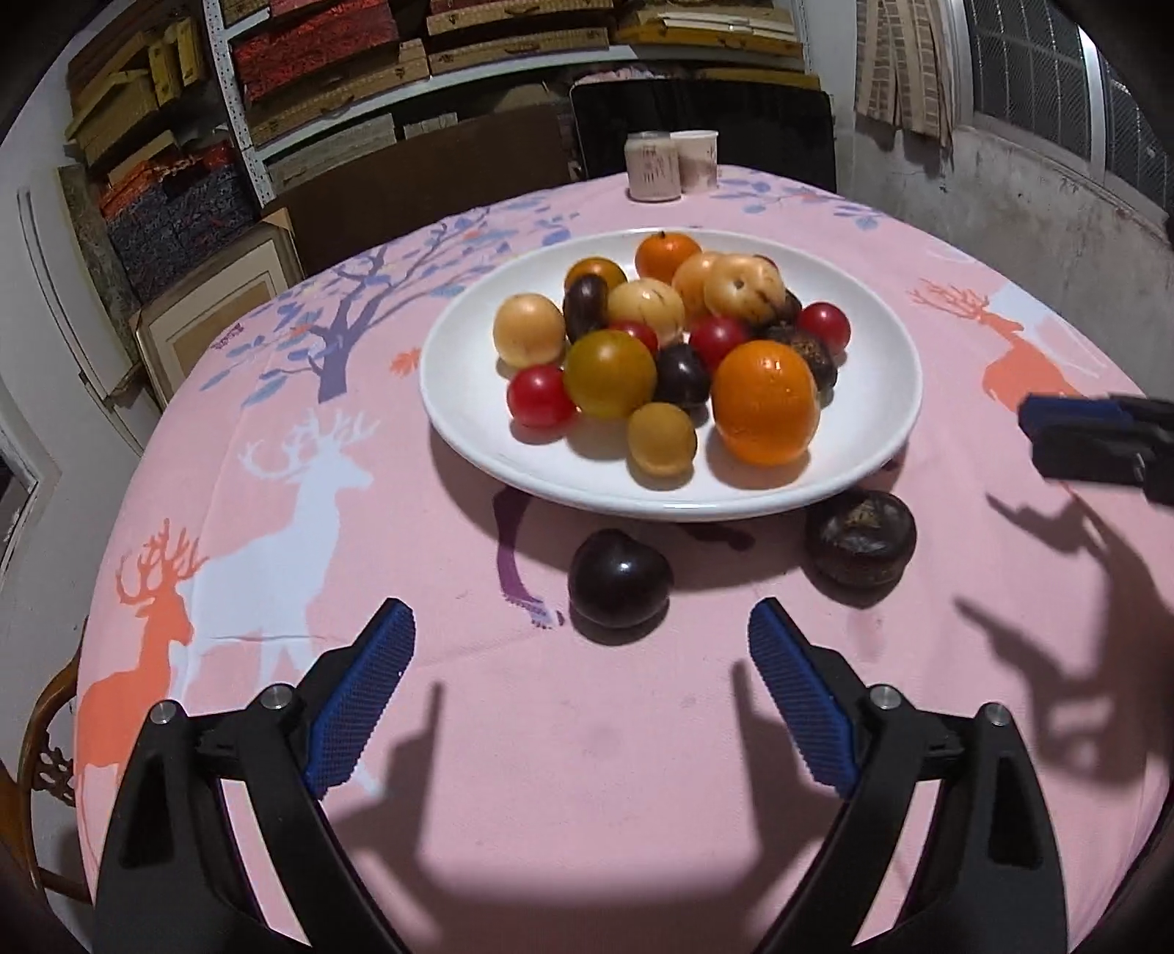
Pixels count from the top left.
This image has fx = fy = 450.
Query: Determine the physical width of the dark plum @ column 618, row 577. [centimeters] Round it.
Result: 3 cm
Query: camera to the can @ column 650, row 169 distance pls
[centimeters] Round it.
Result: 44 cm
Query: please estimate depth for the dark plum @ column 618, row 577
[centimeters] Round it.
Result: 13 cm
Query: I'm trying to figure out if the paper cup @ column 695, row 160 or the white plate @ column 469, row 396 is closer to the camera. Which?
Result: the white plate
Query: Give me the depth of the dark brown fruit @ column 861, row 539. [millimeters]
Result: 128 mm
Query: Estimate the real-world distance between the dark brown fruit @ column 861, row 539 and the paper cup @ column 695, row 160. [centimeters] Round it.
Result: 54 cm
